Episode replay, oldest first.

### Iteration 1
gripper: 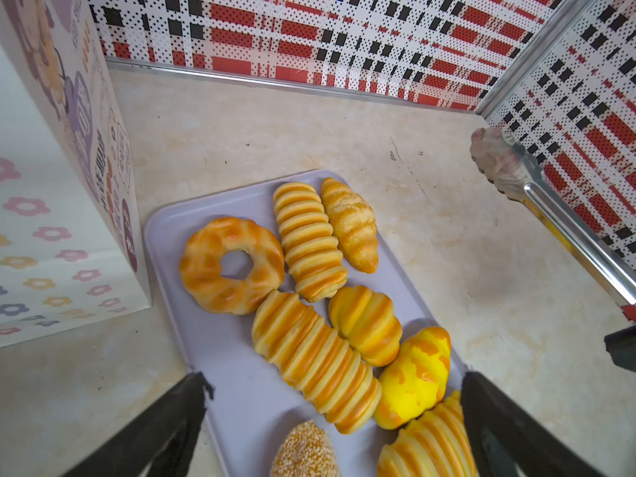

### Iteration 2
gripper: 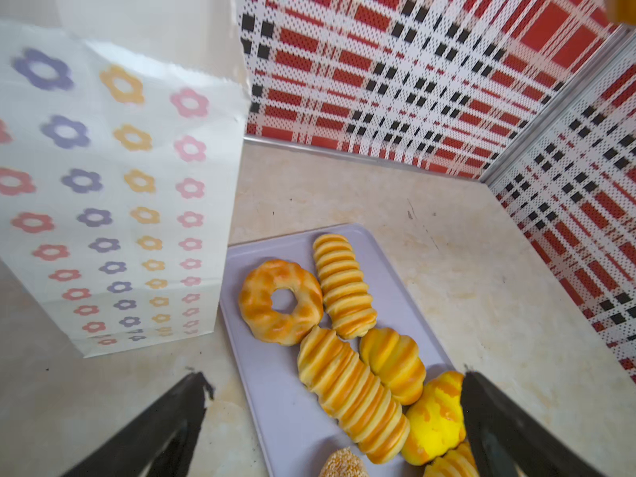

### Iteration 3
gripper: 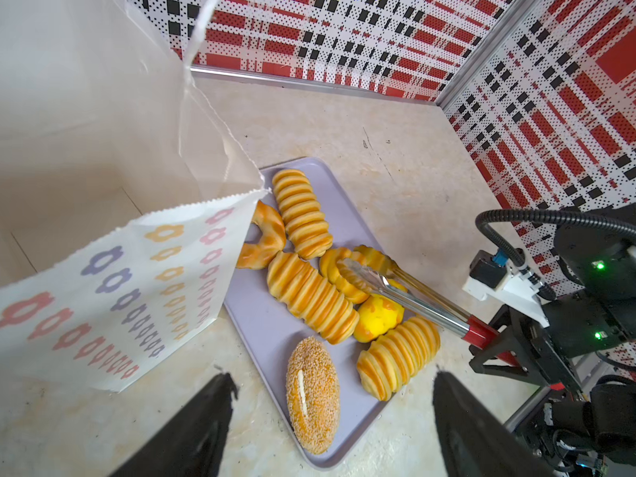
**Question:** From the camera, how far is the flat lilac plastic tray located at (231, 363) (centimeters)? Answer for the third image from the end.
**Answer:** 27

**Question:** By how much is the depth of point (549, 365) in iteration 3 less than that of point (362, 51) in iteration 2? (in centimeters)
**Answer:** 24

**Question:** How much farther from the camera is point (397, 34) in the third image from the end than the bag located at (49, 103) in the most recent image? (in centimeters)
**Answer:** 29

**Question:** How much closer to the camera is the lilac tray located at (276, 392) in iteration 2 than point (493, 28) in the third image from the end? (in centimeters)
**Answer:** 26

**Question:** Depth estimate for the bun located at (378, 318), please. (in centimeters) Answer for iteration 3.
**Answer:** 39

